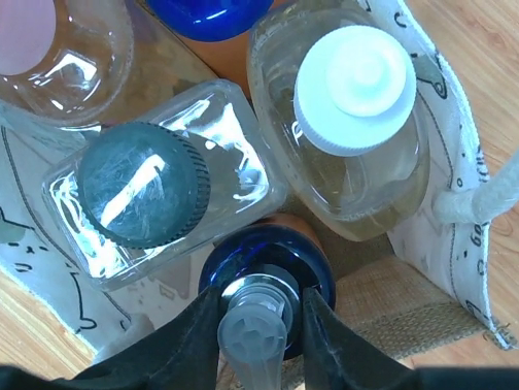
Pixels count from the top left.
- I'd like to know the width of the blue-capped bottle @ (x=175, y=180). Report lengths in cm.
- 4.1 cm.
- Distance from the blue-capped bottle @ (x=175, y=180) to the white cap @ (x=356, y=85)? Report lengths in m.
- 0.052 m.
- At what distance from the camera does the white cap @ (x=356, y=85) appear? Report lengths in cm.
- 8.9 cm.
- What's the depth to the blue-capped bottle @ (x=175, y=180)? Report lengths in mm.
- 108 mm.
